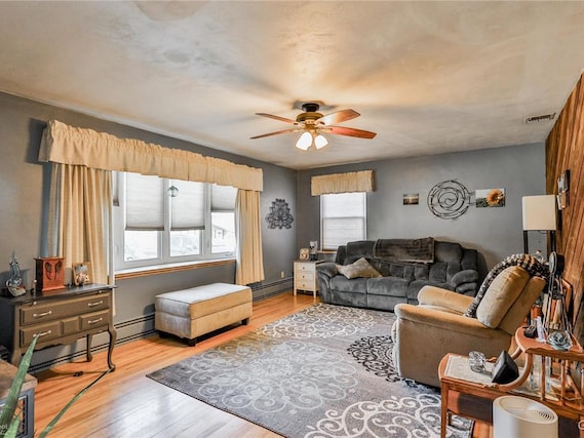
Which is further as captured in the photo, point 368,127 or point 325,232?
point 325,232

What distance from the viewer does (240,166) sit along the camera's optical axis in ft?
17.2

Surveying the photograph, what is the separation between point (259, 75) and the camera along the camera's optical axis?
2564mm

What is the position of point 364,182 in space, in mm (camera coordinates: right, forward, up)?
(1313, 6059, 667)

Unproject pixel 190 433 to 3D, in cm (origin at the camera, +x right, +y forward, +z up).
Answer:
(-65, 213, -137)

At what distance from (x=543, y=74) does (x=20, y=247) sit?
4567 mm

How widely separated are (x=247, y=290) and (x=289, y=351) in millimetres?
1191

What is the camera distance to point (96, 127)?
3.46m

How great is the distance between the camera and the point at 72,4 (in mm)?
1717

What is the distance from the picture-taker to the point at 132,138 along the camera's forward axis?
3791 mm

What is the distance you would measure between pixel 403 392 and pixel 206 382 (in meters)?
1.60

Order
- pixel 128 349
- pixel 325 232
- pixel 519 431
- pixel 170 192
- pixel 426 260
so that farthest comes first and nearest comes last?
pixel 325 232 → pixel 426 260 → pixel 170 192 → pixel 128 349 → pixel 519 431

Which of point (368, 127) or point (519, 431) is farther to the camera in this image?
point (368, 127)

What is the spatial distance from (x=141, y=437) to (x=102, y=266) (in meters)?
1.89

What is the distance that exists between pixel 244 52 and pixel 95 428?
2661 millimetres

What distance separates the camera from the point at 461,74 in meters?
2.60

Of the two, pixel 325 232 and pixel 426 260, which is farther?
pixel 325 232

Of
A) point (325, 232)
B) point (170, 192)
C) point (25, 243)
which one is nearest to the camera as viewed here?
point (25, 243)

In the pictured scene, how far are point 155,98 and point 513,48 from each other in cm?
282

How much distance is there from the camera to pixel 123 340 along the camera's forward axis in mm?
3691

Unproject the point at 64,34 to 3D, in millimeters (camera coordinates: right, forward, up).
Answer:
(-1368, 1983, 1109)

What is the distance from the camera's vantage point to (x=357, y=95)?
3.00m

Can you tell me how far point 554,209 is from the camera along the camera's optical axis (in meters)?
3.69
